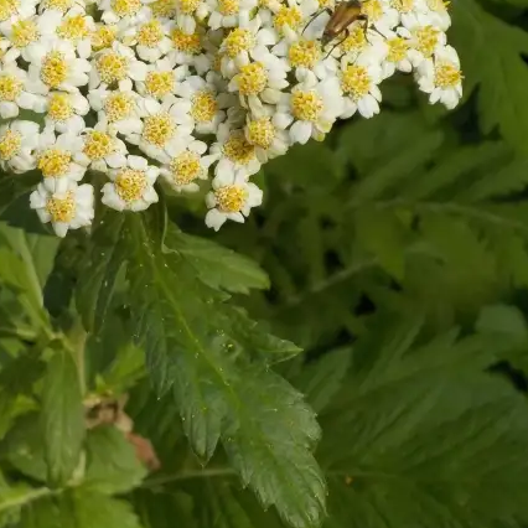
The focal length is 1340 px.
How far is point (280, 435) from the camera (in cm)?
16.6
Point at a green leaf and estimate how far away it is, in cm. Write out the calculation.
Location: (221, 378)
Edge pixels: (127, 232), (315, 522)
Size in pixels = sqrt((315 - 127)^2 + (522 - 232)^2) = 346 px
Actual size: about 4.3 cm
Depth = focal length * actual size / size in pixels = 1340 * 4.3 / 346 = 16.7 cm
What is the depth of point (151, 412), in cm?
24.8
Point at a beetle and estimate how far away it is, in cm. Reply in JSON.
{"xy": [343, 15], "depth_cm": 18.2}
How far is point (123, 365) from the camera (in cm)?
24.2
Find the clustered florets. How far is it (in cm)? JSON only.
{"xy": [150, 9], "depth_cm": 19.1}
